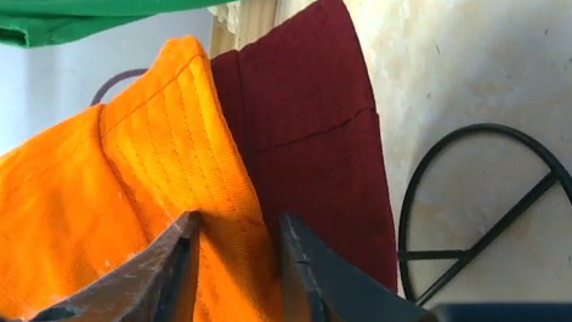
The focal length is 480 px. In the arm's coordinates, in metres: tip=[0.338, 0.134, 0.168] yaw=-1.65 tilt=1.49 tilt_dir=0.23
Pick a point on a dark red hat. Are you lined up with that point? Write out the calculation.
Dark red hat: at (315, 135)
Going straight down, the gripper lands at: (240, 215)
Gap right in the image ≈ 0.011 m
Gap up in the image ≈ 0.026 m
Image right, in the arm's axes = (cos(yaw), sin(yaw)) = (cos(-1.65), sin(-1.65)) = (-0.079, -0.997)
Image up, in the arm's axes = (-sin(yaw), cos(yaw)) = (0.997, -0.079)
Move = gap right × image right + gap up × image up = 0.011 × (-0.079, -0.997) + 0.026 × (0.997, -0.079) = (0.025, -0.013) m
Goal = tip + move = (0.338, 0.134) + (0.025, -0.013) = (0.363, 0.121) m
Distance to move = √(0.025² + (-0.013)²) = 0.028 m
Lined up (within 0.02 m)? 0.028 ≥ 0.02, so no
